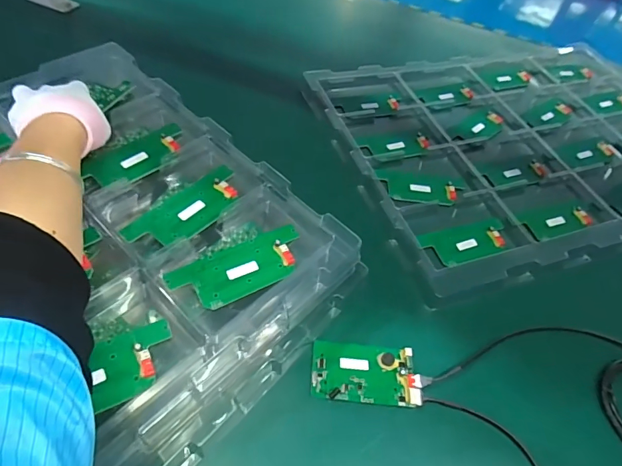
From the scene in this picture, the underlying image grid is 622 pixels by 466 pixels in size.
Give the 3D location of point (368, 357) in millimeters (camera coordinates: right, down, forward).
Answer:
(61, 133, 445)

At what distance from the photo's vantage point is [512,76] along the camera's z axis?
2.670ft

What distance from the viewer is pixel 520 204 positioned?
0.621m

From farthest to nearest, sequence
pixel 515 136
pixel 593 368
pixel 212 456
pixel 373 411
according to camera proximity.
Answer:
pixel 515 136
pixel 593 368
pixel 373 411
pixel 212 456

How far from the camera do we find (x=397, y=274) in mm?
528

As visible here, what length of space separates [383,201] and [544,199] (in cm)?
26.4

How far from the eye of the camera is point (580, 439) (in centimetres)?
42.7

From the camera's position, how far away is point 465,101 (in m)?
0.743

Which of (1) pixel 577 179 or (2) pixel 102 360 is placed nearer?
(2) pixel 102 360

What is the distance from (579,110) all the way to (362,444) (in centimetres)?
71.1

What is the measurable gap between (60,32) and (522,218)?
2.913ft

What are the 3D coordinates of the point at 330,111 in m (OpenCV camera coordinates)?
(0.031, -0.190, 0.653)

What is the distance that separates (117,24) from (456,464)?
34.14 inches

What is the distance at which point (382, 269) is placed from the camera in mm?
531

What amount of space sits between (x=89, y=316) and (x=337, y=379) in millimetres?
243

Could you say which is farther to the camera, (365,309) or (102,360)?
(365,309)

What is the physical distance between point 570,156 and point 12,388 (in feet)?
2.643

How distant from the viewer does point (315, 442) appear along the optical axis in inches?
15.76

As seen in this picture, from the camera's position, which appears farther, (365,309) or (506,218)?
(506,218)

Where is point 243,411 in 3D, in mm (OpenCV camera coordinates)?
(-63, 167, 391)

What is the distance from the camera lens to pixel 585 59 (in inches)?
34.87

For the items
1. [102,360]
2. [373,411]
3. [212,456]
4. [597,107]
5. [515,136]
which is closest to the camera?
[102,360]

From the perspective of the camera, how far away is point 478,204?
612 mm
